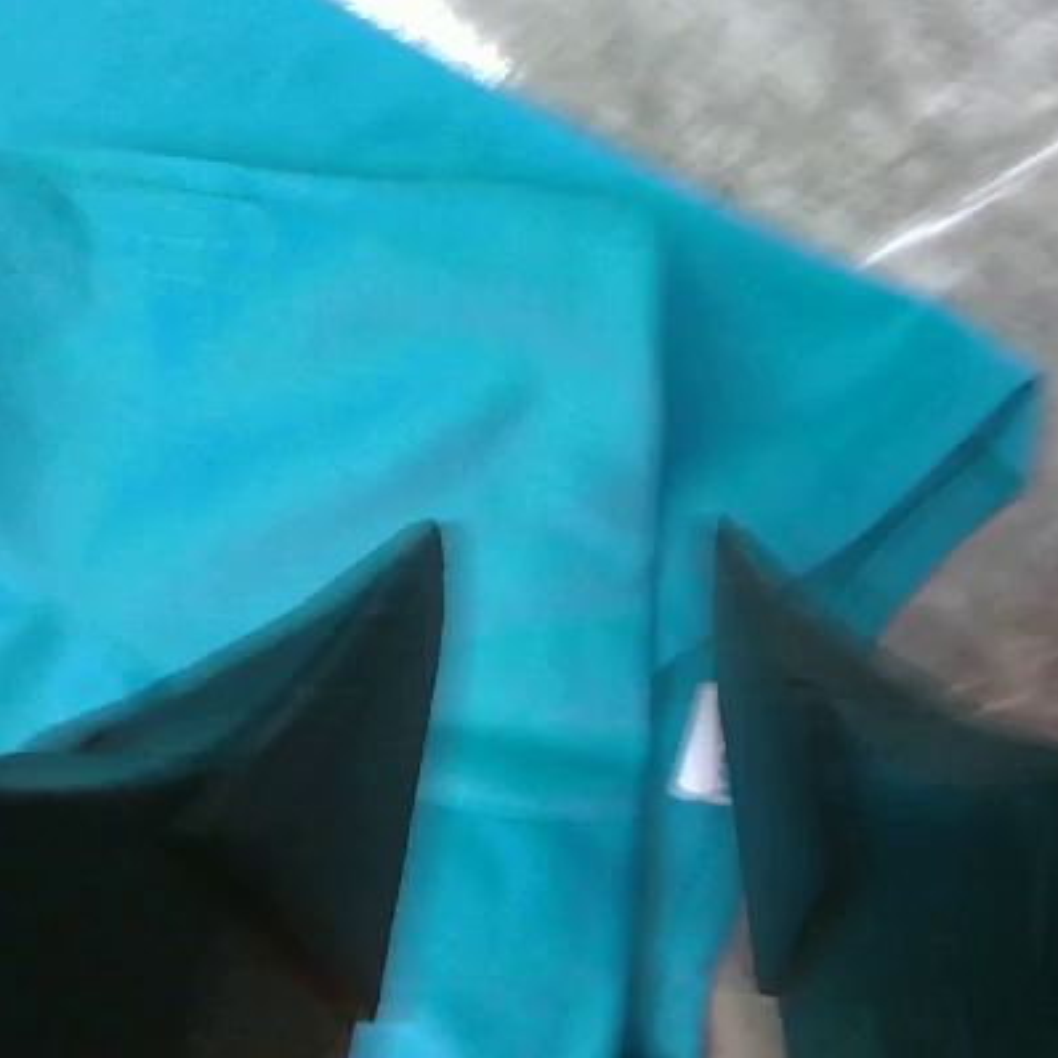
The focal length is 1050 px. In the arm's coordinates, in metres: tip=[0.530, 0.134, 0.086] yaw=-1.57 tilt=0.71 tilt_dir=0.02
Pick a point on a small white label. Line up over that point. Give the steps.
Small white label: pixel (700, 780)
Where the gripper would land: (589, 469)
Gap right in the picture ~ 0.023 m
Gap up in the picture ~ -0.069 m
Picture right, in the arm's axes = (cos(yaw), sin(yaw)) = (cos(-1.57), sin(-1.57)) = (0.001, -1.000)
Picture up, in the arm's axes = (-sin(yaw), cos(yaw)) = (1.000, 0.001)
Move = gap right * picture right + gap up * picture up = 0.023 * (0.001, -1.000) + (-0.069) * (1.000, 0.001) = (-0.069, -0.023) m
New position = tip + move = (0.530, 0.134) + (-0.069, -0.023) = (0.461, 0.111) m
Distance to move = sqrt((-0.069)**2 + (-0.023)**2) = 0.073 m
Lined up before the move (within 0.02 m)? 0.073 >= 0.02, so no
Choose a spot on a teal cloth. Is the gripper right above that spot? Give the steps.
Teal cloth: pixel (155, 291)
Where the gripper would land: (589, 469)
Gap right in the picture ~ -0.083 m
Gap up in the picture ~ 0.034 m
Picture right, in the arm's axes = (cos(yaw), sin(yaw)) = (cos(-1.57), sin(-1.57)) = (0.001, -1.000)
Picture up, in the arm's axes = (-sin(yaw), cos(yaw)) = (1.000, 0.001)
Move = gap right * picture right + gap up * picture up = -0.083 * (0.001, -1.000) + 0.034 * (1.000, 0.001) = (0.034, 0.083) m
New position = tip + move = (0.530, 0.134) + (0.034, 0.083) = (0.564, 0.217) m
Distance to move = sqrt(0.034**2 + 0.083**2) = 0.090 m
Lined up (within 0.02 m)? 0.090 >= 0.02, so no
